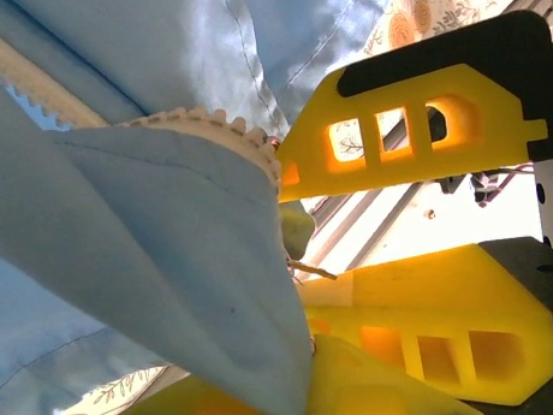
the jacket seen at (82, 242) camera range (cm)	6
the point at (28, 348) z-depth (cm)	18
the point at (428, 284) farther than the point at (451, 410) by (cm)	4
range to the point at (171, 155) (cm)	8
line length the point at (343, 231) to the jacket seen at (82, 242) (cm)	27
